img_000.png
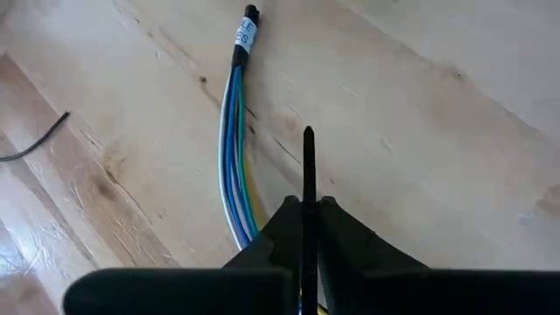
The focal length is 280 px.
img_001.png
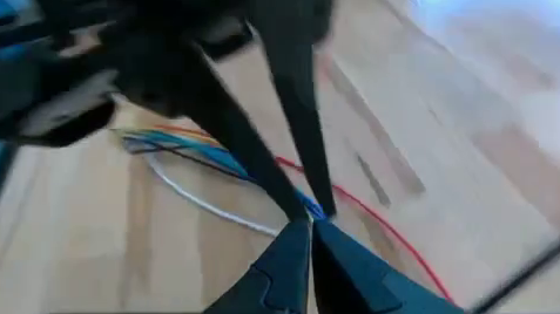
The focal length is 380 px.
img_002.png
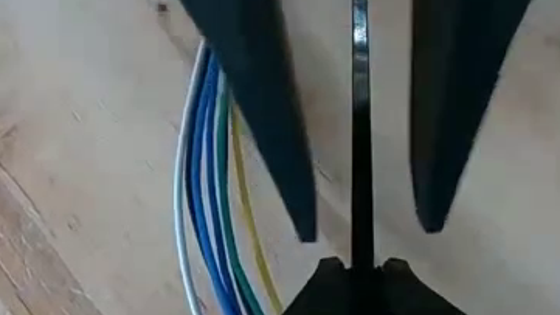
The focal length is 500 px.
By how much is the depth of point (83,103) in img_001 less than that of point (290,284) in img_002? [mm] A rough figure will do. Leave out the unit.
24
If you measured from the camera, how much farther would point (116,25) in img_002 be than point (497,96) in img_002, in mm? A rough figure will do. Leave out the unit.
40
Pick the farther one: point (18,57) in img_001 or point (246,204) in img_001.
point (246,204) in img_001
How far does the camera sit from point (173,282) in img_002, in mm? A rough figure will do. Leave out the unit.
177
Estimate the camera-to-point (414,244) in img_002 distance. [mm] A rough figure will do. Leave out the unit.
159
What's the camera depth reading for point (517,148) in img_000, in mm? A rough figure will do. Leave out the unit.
129
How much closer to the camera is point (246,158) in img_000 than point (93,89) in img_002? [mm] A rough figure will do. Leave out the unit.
34
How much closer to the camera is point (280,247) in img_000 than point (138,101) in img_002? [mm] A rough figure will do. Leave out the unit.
127
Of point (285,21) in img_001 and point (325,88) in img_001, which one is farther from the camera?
point (325,88) in img_001
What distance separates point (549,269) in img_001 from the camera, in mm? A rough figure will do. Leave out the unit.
173
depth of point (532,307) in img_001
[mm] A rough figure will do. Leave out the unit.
162
